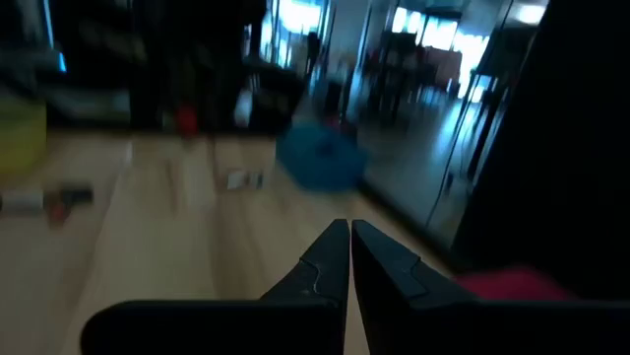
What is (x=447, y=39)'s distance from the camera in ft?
9.857

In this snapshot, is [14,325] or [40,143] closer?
[14,325]

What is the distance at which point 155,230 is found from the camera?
0.373 metres

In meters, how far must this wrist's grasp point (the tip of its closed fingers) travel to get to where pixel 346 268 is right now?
0.039

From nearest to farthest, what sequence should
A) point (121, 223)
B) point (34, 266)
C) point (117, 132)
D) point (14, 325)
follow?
point (14, 325)
point (34, 266)
point (121, 223)
point (117, 132)

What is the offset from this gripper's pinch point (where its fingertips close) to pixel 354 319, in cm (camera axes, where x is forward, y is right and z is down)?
(19.0, 2.5, 11.4)

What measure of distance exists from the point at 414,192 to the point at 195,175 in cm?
261.1

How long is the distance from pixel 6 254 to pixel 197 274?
0.582 feet

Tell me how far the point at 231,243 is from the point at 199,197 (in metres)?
0.120

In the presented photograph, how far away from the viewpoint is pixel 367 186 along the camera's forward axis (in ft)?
1.852

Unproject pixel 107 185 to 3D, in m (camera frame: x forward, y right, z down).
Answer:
(0.447, -0.297, 0.010)

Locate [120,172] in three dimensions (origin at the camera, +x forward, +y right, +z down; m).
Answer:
(0.493, -0.307, -0.011)

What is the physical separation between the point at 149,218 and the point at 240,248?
0.414 ft

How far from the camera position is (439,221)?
2459 mm

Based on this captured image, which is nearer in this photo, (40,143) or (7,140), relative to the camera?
(7,140)

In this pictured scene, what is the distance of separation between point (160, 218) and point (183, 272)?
0.111 metres

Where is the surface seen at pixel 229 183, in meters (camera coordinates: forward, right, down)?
(0.518, -0.142, 0.008)

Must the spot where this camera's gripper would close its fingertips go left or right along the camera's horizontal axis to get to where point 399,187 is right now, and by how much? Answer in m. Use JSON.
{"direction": "right", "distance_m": 0.750}

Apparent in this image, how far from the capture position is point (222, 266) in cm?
33.6

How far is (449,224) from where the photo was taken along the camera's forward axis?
2.433 m

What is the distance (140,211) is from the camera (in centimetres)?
40.4

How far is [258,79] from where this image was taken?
284mm

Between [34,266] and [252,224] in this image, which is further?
[252,224]

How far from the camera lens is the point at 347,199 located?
53.7 centimetres

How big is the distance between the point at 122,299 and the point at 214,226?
0.140 metres

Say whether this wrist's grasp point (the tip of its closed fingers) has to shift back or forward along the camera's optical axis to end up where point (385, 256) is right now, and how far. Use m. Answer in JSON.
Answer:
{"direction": "back", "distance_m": 0.033}

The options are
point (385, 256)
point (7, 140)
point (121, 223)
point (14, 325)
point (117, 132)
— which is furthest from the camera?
point (117, 132)
